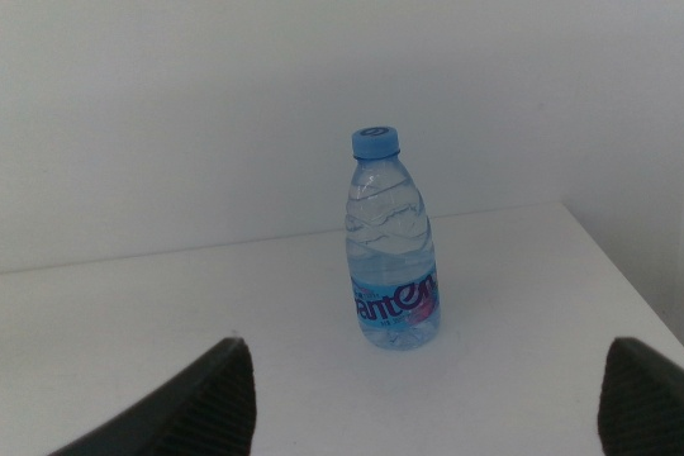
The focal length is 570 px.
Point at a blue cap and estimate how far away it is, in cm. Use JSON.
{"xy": [376, 146], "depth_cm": 37.6}
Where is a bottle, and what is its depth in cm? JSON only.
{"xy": [390, 246], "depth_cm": 39.7}
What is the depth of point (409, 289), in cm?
40.9
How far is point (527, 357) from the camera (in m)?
0.42
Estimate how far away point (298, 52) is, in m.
0.57
